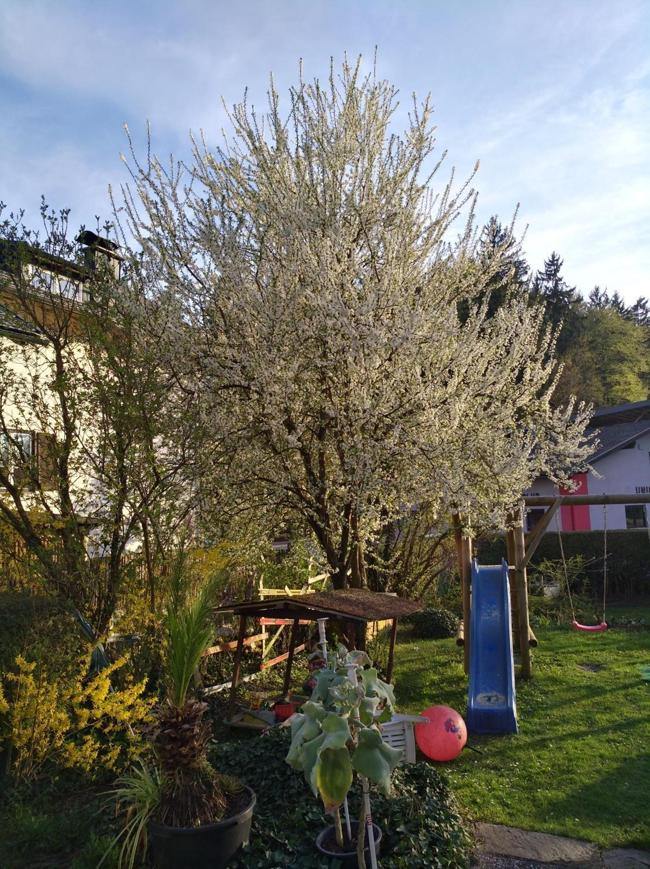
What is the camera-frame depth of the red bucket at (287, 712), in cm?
617.6
